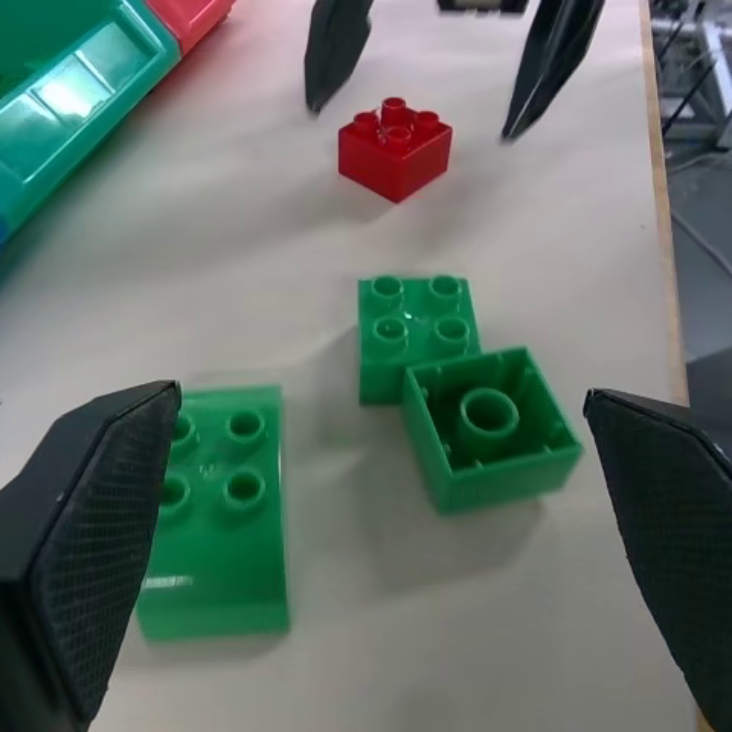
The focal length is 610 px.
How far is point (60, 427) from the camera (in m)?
0.08
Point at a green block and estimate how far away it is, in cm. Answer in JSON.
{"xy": [214, 578], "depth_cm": 11.6}
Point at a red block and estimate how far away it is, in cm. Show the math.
Location: (394, 151)
Edge pixels: (350, 123), (442, 172)
Size in the image = √((442 - 350)² + (172 - 123)²) = 104 px
Physical size ≈ 3.8 cm
Distance from the camera = focal length · physical size / size in the image = 610 · 3.8 / 104 = 22.3 cm
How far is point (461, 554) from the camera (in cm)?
13.2
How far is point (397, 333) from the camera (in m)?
0.16
